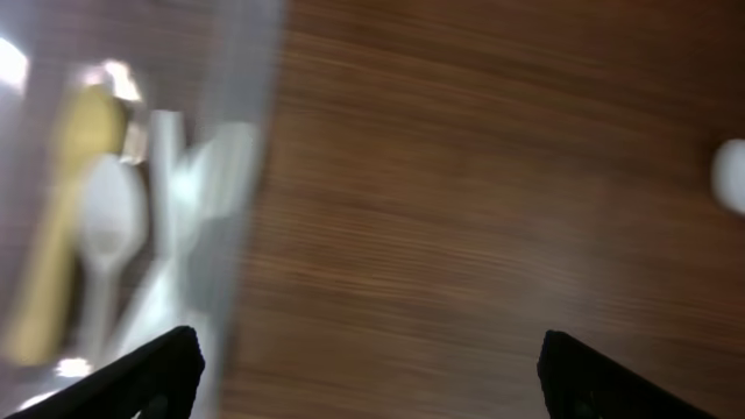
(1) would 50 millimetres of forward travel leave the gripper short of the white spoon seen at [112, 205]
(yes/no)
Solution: yes
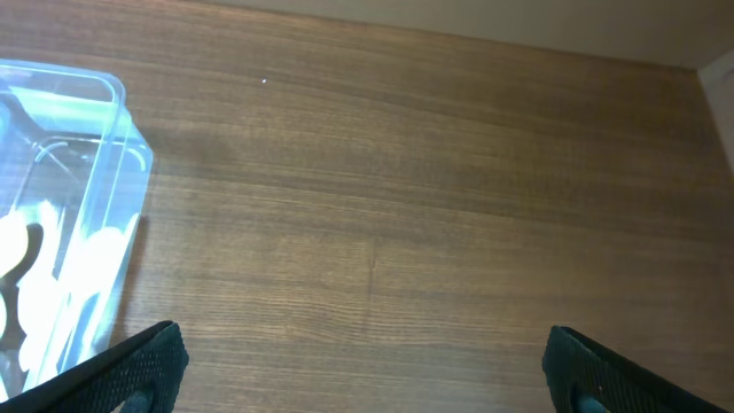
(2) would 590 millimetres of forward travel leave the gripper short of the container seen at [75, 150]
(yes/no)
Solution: no
